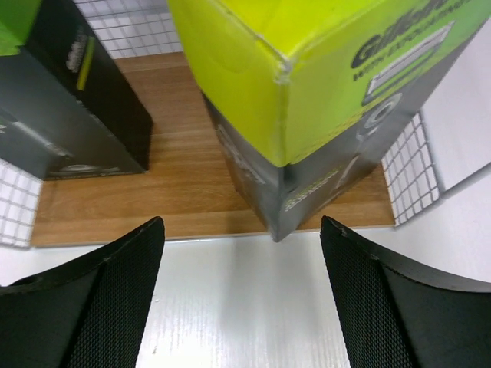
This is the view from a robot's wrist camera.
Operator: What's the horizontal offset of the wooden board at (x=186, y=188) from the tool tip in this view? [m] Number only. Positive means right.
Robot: -0.044
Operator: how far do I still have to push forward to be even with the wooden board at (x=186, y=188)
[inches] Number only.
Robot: 3.0
